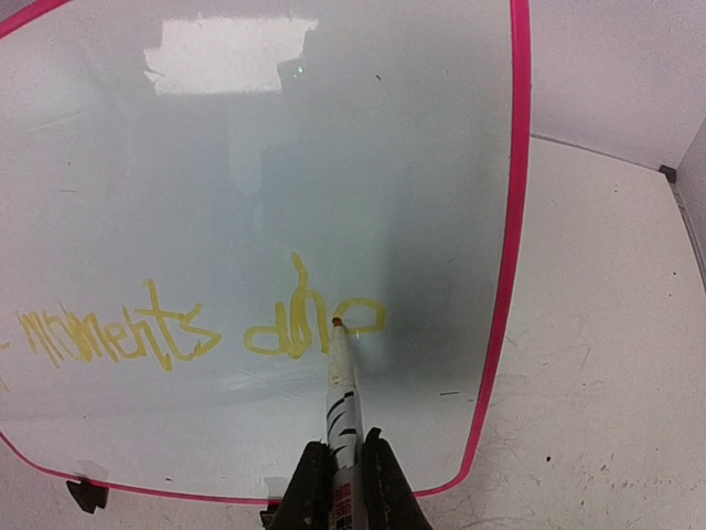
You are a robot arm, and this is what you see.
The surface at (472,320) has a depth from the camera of 15 centimetres.
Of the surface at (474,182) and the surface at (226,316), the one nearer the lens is the surface at (474,182).
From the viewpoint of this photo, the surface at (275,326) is 15 centimetres away.
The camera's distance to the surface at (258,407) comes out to 17 centimetres.
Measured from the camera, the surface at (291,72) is 10 centimetres away.
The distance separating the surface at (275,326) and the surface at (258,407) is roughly 5 centimetres.
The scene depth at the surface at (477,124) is 11 centimetres.
